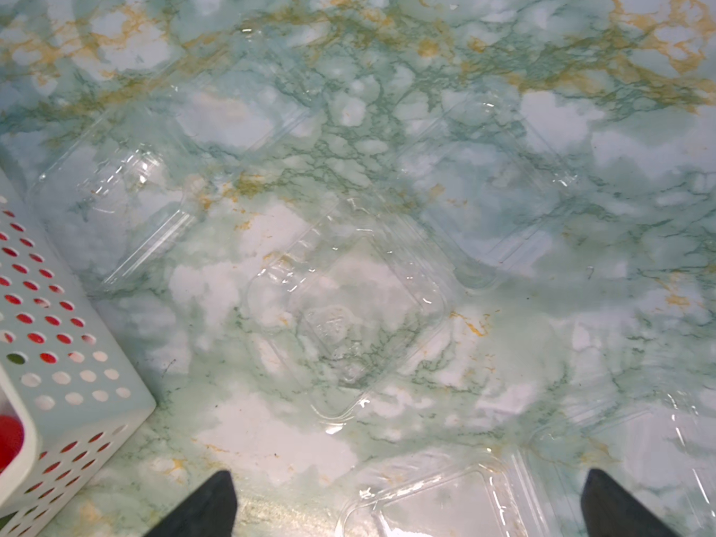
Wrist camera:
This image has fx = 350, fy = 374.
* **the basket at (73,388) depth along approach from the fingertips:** 9.3 cm
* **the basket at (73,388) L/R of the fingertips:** left
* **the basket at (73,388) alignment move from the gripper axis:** 18.6 cm left; 5.0 cm down
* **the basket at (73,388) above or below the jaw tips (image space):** above
